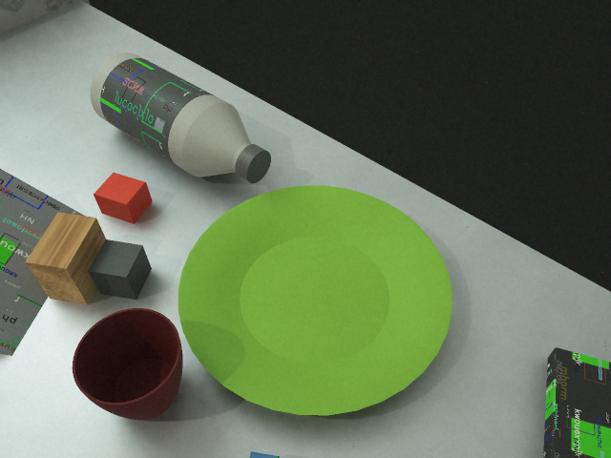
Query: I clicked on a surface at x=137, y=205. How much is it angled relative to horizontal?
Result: 90 deg
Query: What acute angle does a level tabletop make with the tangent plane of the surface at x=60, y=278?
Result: 90 deg
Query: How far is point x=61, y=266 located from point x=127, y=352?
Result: 74 millimetres
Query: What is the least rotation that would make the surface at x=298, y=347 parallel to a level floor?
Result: 0 deg
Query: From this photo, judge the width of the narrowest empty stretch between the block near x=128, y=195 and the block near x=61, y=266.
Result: 34 millimetres
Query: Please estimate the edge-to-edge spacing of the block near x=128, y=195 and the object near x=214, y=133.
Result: 30 millimetres
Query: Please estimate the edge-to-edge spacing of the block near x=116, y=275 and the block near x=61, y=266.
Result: 5 millimetres
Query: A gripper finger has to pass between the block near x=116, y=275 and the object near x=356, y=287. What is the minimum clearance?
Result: 33 millimetres
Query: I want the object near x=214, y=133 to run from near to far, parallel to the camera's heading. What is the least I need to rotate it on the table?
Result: 51 deg
